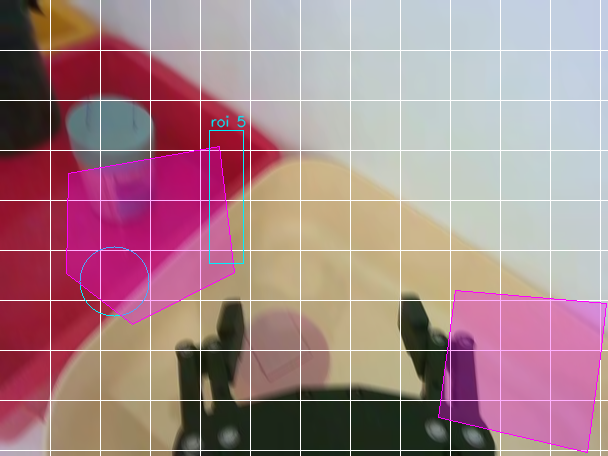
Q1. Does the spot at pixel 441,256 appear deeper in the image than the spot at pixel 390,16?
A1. yes

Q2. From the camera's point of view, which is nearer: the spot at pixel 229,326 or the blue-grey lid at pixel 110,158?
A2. the spot at pixel 229,326

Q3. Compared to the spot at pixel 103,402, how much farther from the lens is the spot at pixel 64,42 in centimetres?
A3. about 5.5 cm

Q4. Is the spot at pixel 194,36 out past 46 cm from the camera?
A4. no

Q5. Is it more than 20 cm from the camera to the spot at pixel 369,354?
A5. yes

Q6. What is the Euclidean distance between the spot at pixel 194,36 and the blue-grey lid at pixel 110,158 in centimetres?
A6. about 11.4 cm

